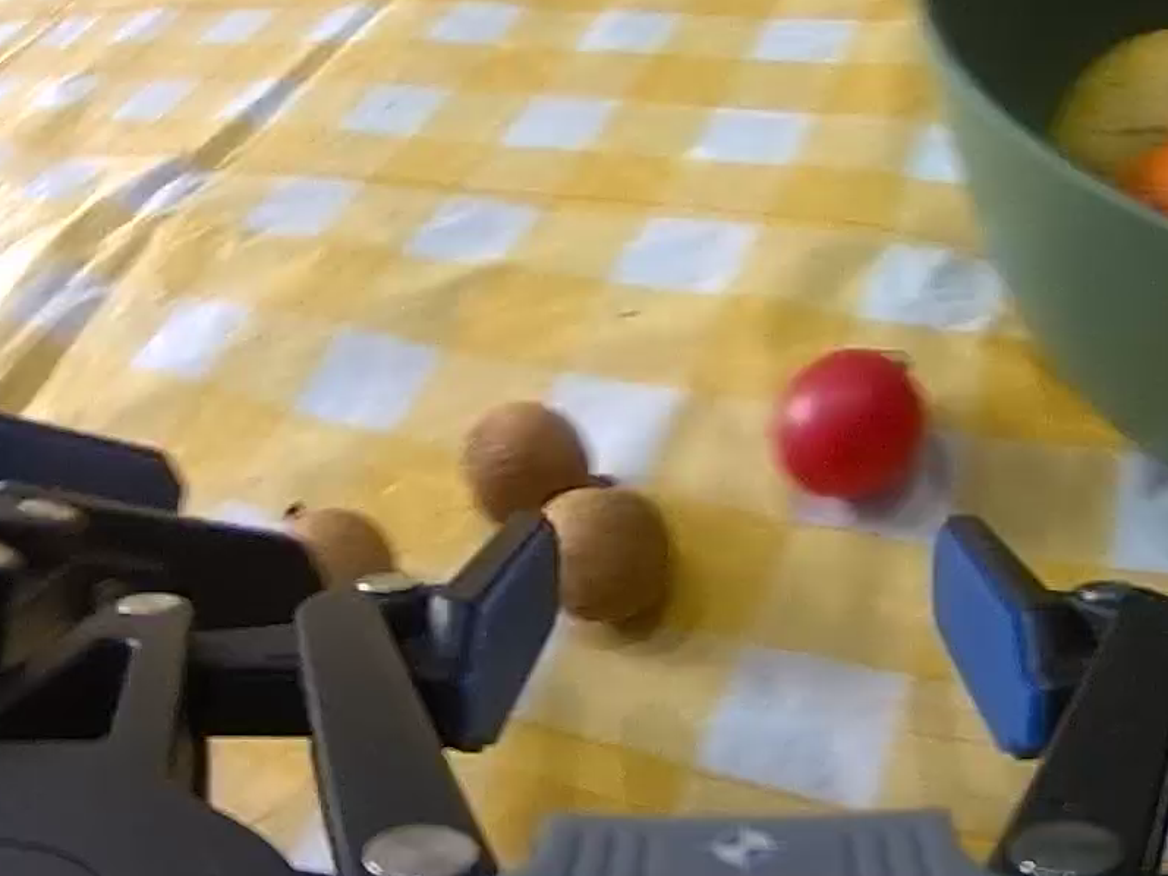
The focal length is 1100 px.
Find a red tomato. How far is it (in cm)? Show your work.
Location: (850, 421)
Opposite edges: (849, 349), (849, 500)
Apparent size = 500 - 349 = 151 px
Real size ≈ 2.9 cm
Depth = focal length · real size / apparent size = 1100 · 2.9 / 151 = 21.1 cm
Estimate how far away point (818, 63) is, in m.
0.34
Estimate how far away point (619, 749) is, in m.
0.18
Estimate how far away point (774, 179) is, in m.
0.29
